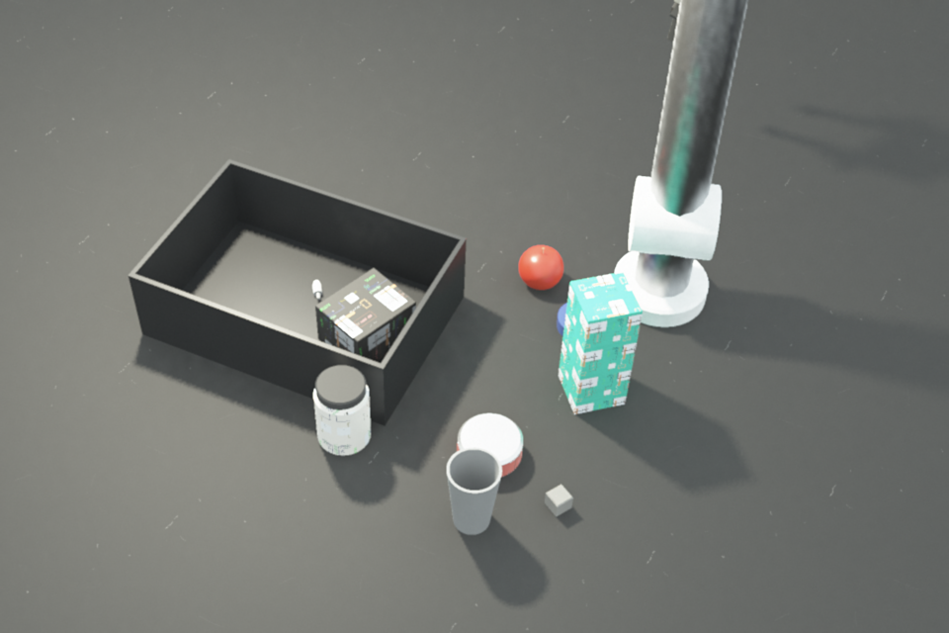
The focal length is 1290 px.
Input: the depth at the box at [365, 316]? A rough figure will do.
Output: About 6 ft.
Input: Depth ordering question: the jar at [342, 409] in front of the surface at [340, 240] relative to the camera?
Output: Yep.
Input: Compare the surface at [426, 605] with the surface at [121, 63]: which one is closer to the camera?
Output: The surface at [426, 605].
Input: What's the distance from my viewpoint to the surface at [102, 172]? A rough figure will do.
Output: About 7 ft.
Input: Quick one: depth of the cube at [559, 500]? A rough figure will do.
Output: About 5 ft.
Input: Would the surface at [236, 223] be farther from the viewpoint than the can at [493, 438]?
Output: Yep.
